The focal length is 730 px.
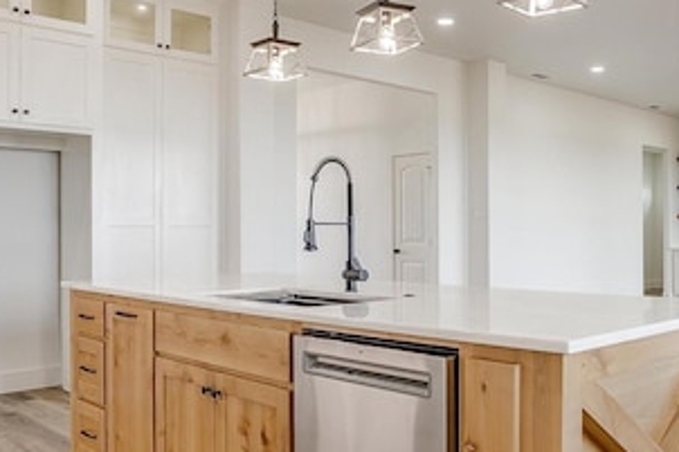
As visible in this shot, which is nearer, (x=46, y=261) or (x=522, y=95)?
(x=46, y=261)

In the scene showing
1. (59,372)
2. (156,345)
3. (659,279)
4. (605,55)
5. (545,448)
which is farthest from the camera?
(659,279)

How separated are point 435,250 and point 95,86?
12.7 ft

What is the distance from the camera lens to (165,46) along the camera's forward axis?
5685mm

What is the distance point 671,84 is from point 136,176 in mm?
6550

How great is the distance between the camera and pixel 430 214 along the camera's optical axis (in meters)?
7.79

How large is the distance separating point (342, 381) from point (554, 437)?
0.67 meters

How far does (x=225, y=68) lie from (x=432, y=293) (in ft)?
12.3

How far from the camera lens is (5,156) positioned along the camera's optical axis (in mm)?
5460

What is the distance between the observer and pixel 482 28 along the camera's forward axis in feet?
21.5

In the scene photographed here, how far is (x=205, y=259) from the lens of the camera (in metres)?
5.85

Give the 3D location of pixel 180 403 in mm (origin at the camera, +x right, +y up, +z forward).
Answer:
(-578, -661, 2777)

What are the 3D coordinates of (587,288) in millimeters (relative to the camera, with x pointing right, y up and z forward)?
(3261, -824, 9217)

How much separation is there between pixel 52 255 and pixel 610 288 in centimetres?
729

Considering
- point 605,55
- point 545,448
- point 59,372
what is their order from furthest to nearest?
point 605,55
point 59,372
point 545,448

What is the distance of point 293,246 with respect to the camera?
250 inches

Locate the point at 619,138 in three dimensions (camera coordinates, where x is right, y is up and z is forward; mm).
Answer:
(3986, 1248, 9985)

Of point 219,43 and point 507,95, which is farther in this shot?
point 507,95

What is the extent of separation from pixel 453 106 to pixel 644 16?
7.49ft

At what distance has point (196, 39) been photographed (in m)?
5.90

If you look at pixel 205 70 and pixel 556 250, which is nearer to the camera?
pixel 205 70

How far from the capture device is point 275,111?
6.33 metres

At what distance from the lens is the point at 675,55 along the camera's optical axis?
7.26m
